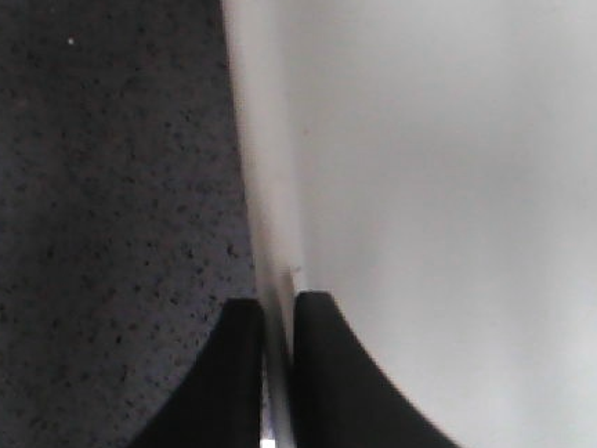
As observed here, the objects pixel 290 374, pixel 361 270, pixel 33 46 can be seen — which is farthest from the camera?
pixel 33 46

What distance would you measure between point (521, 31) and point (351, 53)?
4.0 centimetres

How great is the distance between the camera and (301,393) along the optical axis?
0.10m

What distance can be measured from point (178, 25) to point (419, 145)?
102 millimetres

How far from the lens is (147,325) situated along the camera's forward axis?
226 millimetres

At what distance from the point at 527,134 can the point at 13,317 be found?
16.6 centimetres

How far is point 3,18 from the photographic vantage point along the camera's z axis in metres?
0.22

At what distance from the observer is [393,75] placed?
0.516ft

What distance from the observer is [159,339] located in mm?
227

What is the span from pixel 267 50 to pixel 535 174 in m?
0.07

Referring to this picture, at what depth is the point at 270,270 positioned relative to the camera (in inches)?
6.09

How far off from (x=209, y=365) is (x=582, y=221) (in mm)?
106

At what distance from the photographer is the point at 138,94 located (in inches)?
8.66

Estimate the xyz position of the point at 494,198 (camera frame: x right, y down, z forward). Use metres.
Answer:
(0.045, -0.006, 0.161)

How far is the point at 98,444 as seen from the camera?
22.8 centimetres

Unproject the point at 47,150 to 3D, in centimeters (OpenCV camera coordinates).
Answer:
(-8.2, -2.4, 22.0)

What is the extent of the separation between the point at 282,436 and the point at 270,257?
0.145 ft

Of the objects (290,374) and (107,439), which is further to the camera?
(107,439)

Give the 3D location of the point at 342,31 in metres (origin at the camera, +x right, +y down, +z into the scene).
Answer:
(0.010, -0.045, 0.156)

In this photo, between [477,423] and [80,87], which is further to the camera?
[80,87]

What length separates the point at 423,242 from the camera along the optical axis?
0.16 metres

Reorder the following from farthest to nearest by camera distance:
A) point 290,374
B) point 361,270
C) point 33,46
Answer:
point 33,46 > point 361,270 > point 290,374
